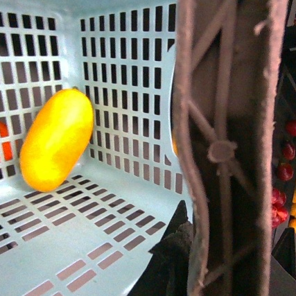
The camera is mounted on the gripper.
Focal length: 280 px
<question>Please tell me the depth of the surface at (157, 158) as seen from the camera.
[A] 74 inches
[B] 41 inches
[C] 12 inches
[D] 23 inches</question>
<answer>C</answer>
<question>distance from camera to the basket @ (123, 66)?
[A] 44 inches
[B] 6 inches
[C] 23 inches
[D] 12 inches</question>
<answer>D</answer>
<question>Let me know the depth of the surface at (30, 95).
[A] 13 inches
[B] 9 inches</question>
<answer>A</answer>
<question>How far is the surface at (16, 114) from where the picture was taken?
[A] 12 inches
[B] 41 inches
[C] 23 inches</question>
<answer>A</answer>
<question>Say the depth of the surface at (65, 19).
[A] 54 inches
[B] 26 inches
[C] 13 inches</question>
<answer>C</answer>
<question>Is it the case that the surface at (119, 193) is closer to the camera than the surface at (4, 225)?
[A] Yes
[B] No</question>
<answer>B</answer>
